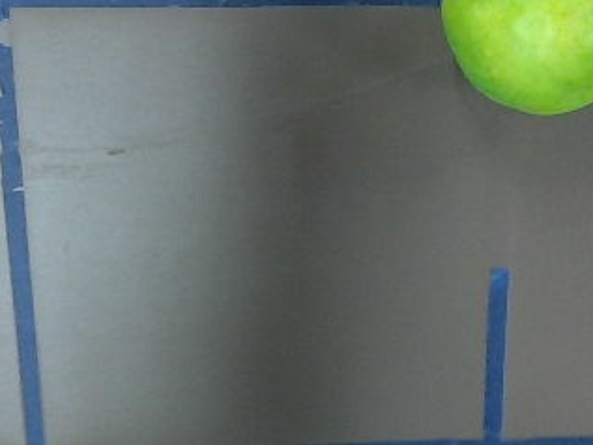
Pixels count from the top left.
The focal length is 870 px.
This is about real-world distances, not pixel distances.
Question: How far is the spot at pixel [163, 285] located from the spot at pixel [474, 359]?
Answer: About 165 millimeters.

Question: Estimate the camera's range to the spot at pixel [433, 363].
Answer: About 456 millimeters.

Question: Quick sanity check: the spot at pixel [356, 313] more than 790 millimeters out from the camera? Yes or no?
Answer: No.

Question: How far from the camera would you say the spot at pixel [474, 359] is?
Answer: About 456 millimeters.

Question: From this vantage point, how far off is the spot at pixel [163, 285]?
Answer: About 437 millimeters.

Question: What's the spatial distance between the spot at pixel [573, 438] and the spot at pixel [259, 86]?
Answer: About 253 millimeters.

